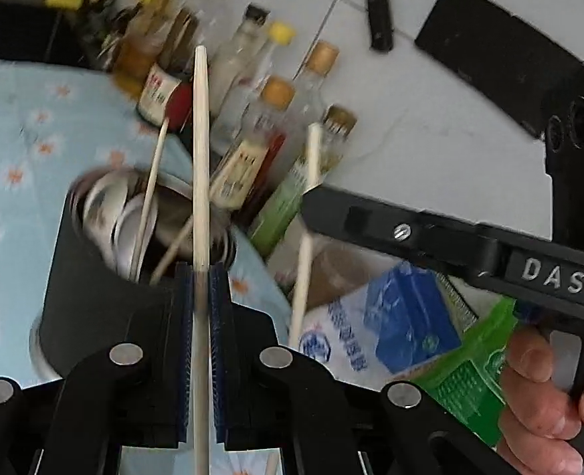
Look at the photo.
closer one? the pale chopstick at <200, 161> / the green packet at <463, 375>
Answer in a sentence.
The pale chopstick is closer.
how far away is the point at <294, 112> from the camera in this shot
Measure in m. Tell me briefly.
Estimated at 0.468 m.
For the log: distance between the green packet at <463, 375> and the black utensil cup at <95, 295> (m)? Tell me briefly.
Close to 0.336 m.
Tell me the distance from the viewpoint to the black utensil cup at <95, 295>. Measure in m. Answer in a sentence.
It's 0.204 m away.
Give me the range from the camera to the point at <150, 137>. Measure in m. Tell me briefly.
Estimated at 0.594 m.
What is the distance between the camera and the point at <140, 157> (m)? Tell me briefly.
Somewhere near 0.542 m.
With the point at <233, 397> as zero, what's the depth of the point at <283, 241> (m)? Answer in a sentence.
The point at <283, 241> is farther by 0.403 m.
